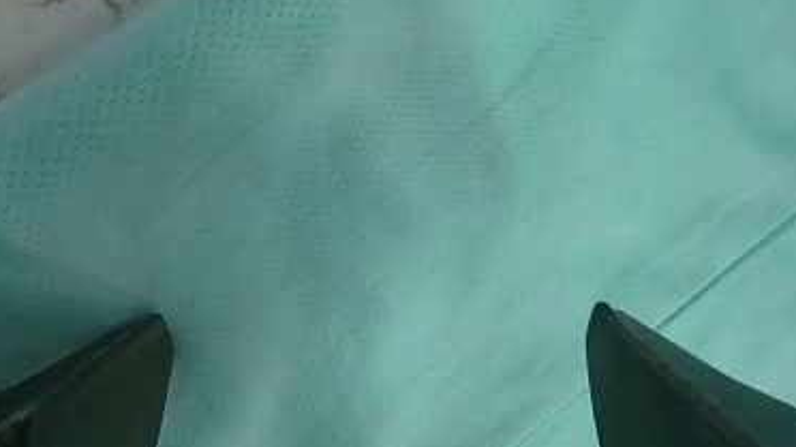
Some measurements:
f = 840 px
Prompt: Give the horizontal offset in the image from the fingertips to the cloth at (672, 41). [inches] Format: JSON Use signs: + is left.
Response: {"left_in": -2.6}

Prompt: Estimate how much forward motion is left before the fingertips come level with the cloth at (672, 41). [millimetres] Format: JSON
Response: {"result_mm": 67}

